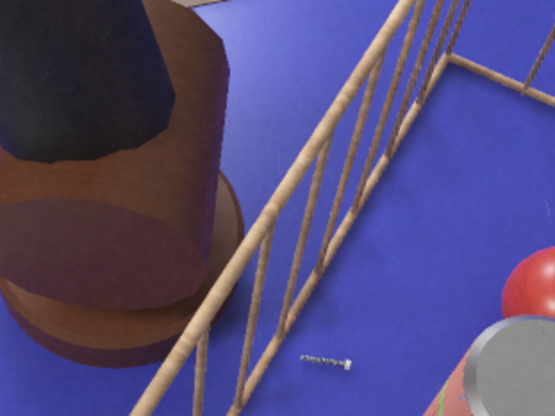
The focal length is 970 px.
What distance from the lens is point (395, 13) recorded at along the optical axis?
0.38 meters

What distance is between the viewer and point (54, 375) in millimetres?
511

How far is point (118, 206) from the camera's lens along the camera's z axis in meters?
0.39

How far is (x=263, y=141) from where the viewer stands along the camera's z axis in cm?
60.2

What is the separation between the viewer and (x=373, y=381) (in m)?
0.53

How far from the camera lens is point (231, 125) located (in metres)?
0.61

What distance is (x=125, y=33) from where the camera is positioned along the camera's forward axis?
1.200ft
